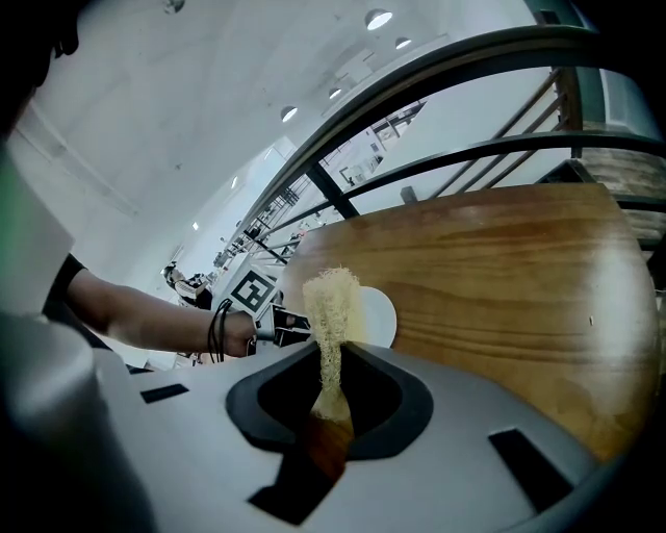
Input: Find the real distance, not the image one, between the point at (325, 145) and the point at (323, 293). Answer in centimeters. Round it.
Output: 43 cm or so.
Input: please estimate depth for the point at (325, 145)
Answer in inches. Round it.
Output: Somewhere near 14 in.
